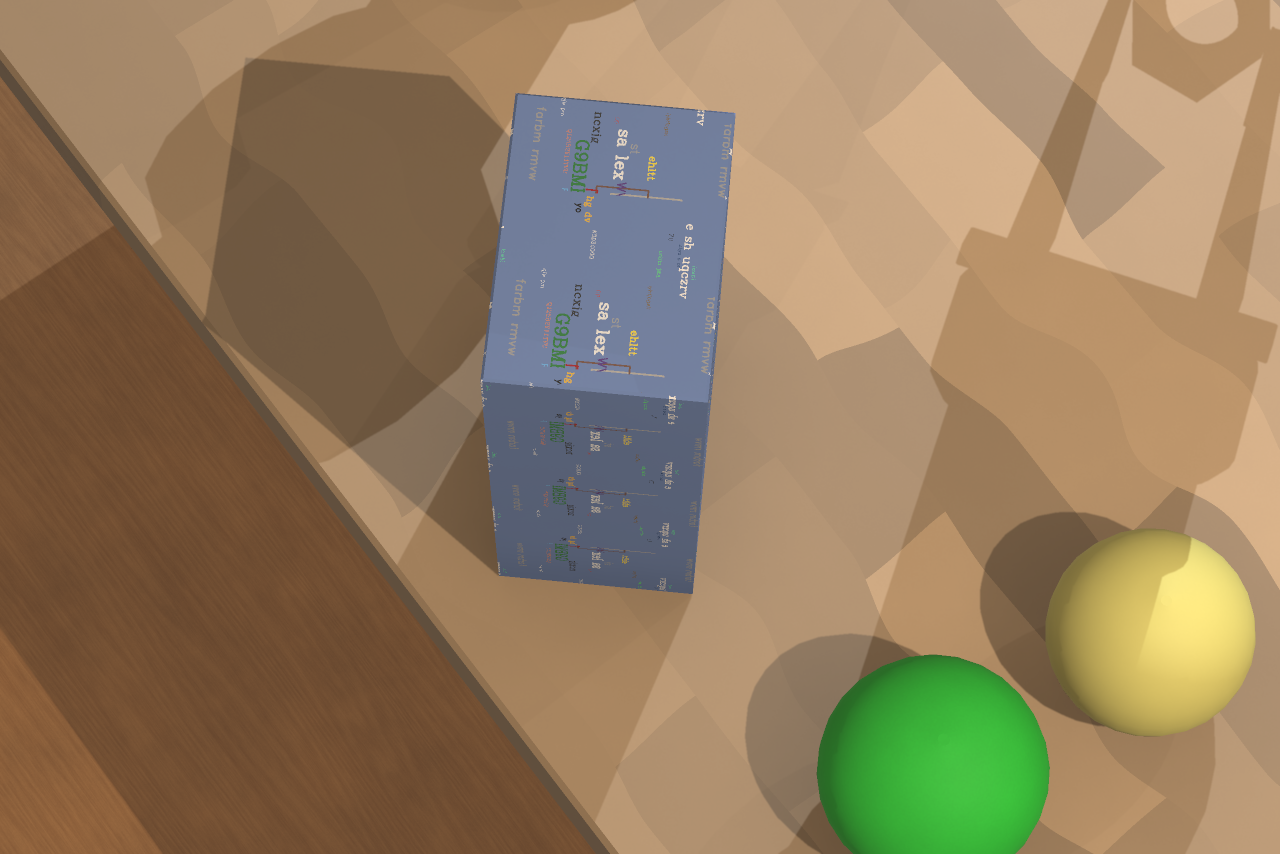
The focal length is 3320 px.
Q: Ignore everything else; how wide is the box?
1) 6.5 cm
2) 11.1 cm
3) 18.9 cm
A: 1
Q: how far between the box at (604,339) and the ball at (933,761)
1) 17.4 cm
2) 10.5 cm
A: 1
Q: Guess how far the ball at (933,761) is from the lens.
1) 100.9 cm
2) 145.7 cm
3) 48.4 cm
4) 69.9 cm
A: 1
